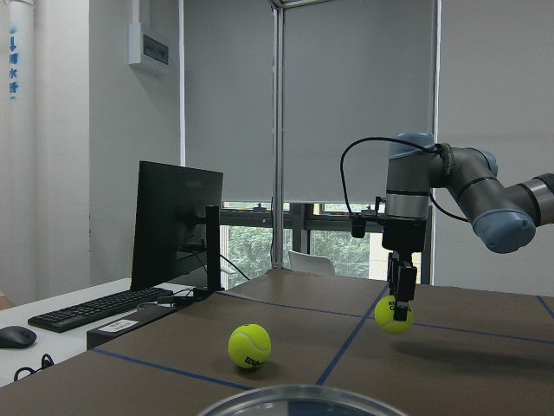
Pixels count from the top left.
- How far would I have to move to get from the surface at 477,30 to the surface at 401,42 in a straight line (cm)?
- roughly 41.0cm
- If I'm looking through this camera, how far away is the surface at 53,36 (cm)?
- roughly 217.7cm
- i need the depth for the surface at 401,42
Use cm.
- roughly 240.0cm
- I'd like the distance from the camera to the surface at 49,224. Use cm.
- roughly 223.7cm
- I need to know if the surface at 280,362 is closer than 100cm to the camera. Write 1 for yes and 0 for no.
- 1
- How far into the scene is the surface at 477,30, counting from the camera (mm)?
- roughly 2207mm
